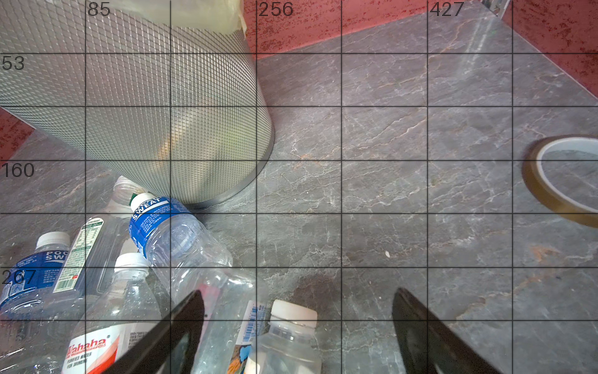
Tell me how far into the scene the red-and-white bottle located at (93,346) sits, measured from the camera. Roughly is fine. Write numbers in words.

one hundred seventy-nine millimetres

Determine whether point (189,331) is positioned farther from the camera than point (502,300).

nope

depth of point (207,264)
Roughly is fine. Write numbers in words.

two hundred five millimetres

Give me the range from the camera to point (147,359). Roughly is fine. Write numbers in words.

sixty-two millimetres

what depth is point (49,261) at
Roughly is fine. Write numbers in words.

two hundred fifty-one millimetres

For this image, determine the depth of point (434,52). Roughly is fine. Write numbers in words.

three hundred fifty-seven millimetres

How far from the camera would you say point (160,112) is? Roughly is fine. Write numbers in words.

one hundred eighty-four millimetres

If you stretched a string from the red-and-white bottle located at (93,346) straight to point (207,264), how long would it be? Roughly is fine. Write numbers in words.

one hundred six millimetres

